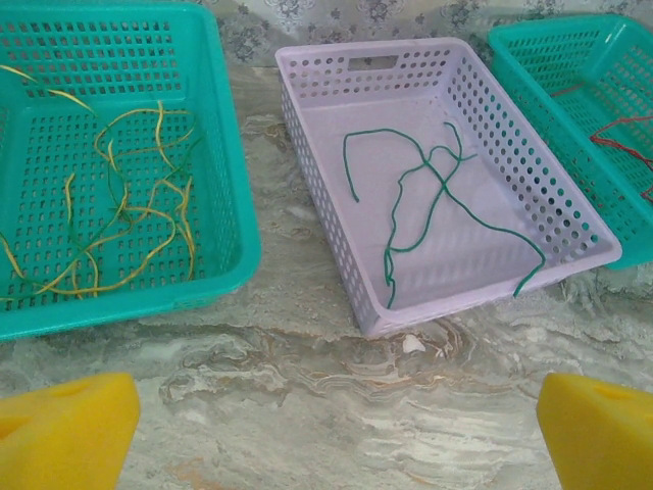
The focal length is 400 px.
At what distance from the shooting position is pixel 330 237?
0.41 metres

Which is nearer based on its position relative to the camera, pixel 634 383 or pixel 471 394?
pixel 471 394

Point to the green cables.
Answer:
(439, 182)

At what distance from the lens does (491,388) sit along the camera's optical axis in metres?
0.37

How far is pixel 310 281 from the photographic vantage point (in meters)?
0.40

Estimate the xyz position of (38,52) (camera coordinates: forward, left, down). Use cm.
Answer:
(42.0, 31.1, -20.5)

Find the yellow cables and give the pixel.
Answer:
(160,123)

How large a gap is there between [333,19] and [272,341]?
0.41 m

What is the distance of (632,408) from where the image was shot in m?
0.07

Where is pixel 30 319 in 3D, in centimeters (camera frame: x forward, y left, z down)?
(24.2, 18.4, 4.5)

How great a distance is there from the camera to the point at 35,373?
0.32 m

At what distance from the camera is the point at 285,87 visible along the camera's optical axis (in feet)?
1.40

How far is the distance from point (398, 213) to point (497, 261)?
121mm

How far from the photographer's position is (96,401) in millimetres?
80

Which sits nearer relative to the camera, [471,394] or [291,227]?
[471,394]

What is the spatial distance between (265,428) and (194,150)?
0.30m

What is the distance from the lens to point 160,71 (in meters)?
0.47

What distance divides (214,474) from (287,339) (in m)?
0.12

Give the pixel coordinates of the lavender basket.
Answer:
(316, 174)

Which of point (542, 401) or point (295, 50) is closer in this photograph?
point (542, 401)
